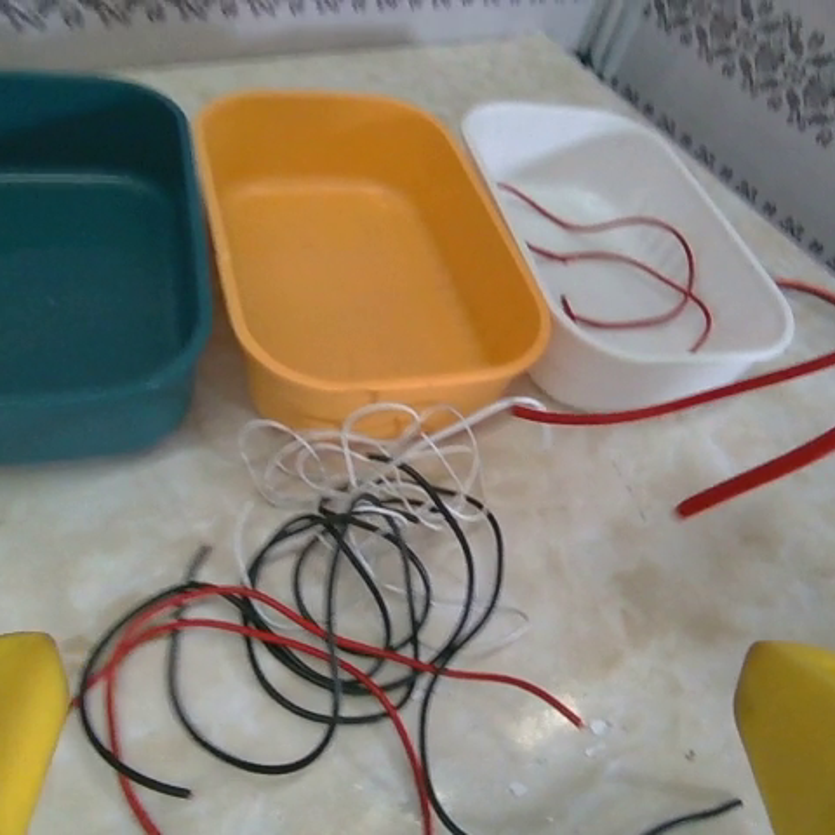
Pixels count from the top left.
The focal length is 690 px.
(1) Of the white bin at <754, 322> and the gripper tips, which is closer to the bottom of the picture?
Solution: the gripper tips
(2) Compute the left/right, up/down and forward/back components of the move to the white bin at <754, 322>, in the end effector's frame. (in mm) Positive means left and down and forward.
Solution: (-218, 56, 337)
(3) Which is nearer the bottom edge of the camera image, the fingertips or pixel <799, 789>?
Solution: pixel <799, 789>
